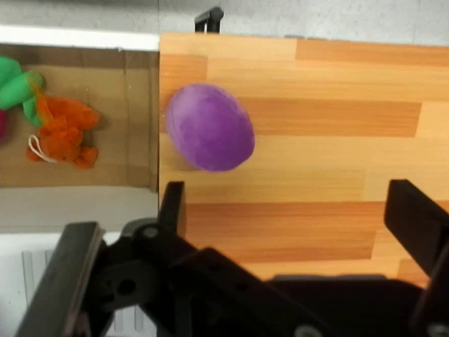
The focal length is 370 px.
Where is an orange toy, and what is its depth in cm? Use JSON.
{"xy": [69, 118], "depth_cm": 34.8}
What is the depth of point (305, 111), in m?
0.306
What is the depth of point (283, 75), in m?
0.295
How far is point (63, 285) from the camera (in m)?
0.091
